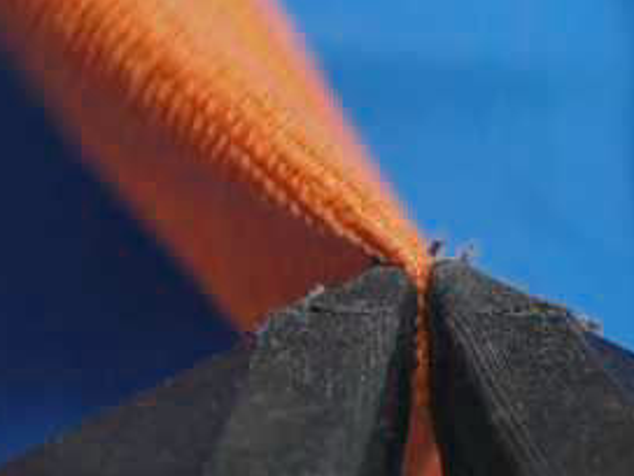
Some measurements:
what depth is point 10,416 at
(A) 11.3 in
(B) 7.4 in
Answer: A
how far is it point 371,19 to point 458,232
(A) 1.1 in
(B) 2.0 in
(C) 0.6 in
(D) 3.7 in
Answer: B
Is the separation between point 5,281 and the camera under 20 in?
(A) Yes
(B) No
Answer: A
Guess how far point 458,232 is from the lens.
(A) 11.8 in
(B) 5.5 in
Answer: A
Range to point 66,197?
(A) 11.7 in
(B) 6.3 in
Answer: A
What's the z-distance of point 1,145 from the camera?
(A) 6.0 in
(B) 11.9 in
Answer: B
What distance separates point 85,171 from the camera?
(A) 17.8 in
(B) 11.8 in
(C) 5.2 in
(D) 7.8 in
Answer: B
